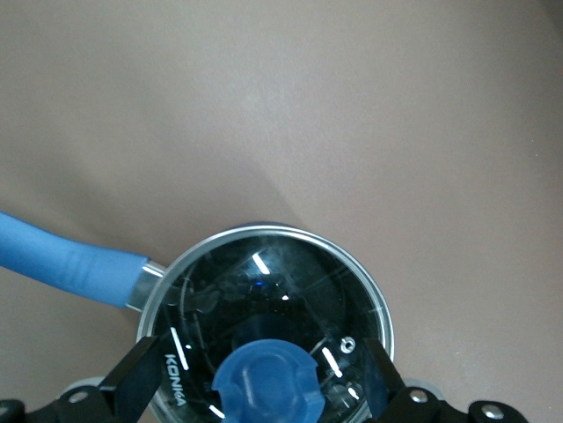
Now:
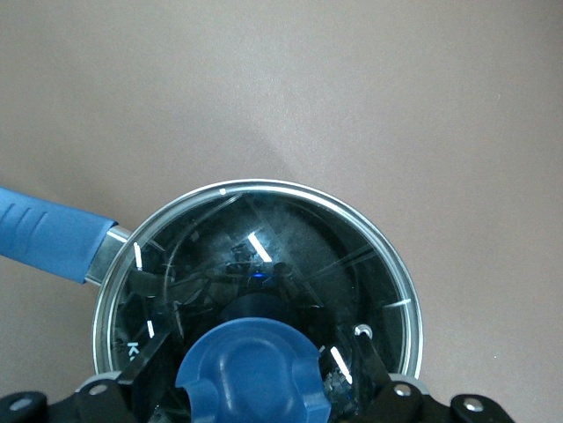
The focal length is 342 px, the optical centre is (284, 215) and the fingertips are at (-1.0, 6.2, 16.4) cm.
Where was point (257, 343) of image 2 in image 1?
[271, 356]
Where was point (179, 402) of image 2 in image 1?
[199, 394]
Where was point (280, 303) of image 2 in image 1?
[282, 318]
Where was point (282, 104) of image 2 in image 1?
[279, 146]
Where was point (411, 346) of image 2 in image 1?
[385, 346]
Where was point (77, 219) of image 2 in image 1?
[120, 259]
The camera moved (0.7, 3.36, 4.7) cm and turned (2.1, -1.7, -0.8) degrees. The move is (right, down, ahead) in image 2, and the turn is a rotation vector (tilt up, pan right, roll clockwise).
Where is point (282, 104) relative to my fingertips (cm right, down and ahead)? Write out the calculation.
In image 1: (279, 146)
Lens distortion: small
With the camera's turn undone = (279, 146) rotated by (-2.1, 1.7, 0.8) degrees = (290, 159)
Parallax in y = 159 - 104 = 55 px
Pixels from centre = 159 - 215 = -56 px
Depth = (focal length * move down - pixels from centre * move ahead) / parallax = (342 * 3.36 - (-56) * 4.7) / 55 = (1149.12 - (-263.2)) / 55 = 1412.32 / 55 = 25.7 cm
Right of the camera = (x - centre x) * depth / focal length = (282 - 284) * 25.7 / 342 = -0.2 cm
Down from the camera = (y - centre y) * depth / focal length = (104 - 215) * 25.7 / 342 = -8.3 cm
Offset = (right, down, depth) - fingertips = (-0.2, -8.3, 25.7) - (-1.0, 6.2, 16.4) = (0.8, -14.5, 9.3) cm
Would the fingertips close on that exact spot? no
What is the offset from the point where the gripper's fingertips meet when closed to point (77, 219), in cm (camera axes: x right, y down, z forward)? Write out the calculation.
In image 1: (120, 259)
Lens distortion: small
With the camera's turn undone = (120, 259) rotated by (-2.1, 1.7, 0.8) degrees = (131, 269)
Parallax in x = 131 - 77 = 54 px
Pixels from centre = 131 - 284 = -153 px
Depth = (focal length * move right - pixels from centre * move ahead) / parallax = (342 * 0.7 - (-153) * 4.7) / 54 = (239.4 - (-719.1)) / 54 = 958.5 / 54 = 17.8 cm
Right of the camera = (x - centre x) * depth / focal length = (77 - 284) * 17.8 / 342 = -10.8 cm
Down from the camera = (y - centre y) * depth / focal length = (219 - 215) * 17.8 / 342 = 0.2 cm
Offset = (right, down, depth) - fingertips = (-10.8, 0.2, 17.8) - (-1.0, 6.2, 16.4) = (-9.8, -6.0, 1.4) cm
Would the fingertips close on that exact spot? no
